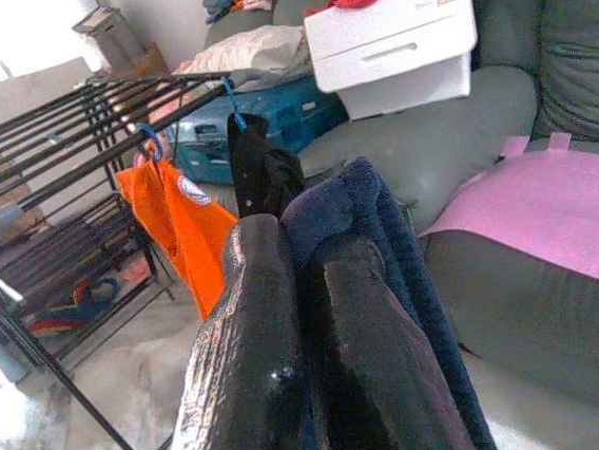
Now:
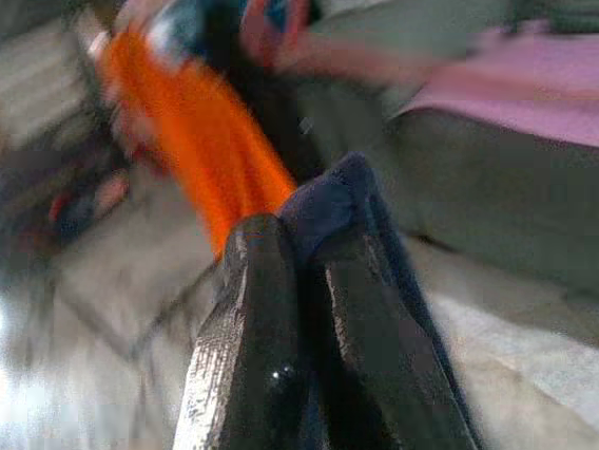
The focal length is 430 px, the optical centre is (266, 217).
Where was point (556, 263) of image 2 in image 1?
out of view
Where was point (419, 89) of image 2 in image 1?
[442, 206]
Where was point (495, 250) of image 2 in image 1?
[532, 372]
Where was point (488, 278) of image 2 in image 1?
[527, 398]
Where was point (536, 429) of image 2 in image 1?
out of view
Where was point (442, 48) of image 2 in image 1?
[463, 161]
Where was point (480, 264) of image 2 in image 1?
[516, 381]
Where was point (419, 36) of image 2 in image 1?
[439, 152]
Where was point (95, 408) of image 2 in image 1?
out of view
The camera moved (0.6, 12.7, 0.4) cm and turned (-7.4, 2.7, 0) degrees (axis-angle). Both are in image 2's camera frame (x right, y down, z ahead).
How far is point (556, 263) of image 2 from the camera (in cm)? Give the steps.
Match in image 1: out of view, so can't triangulate
Depth by eye: about 83.0 cm
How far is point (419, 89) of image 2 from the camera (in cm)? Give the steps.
Match in image 1: (442, 206)
Lens distortion: small
Without the rotation = (442, 206) rotated by (7.4, -2.7, 0) degrees = (421, 151)
Shift in y = 151 - 89 = 62 px
Pixels from centre = 151 - 217 = -66 px
Depth = (focal length * move down - pixels from centre * move ahead) / shift = (430 * 12.7 - (-66) * 0.4) / 62 = (5461 - (-26.4)) / 62 = 5487.4 / 62 = 88.5 cm
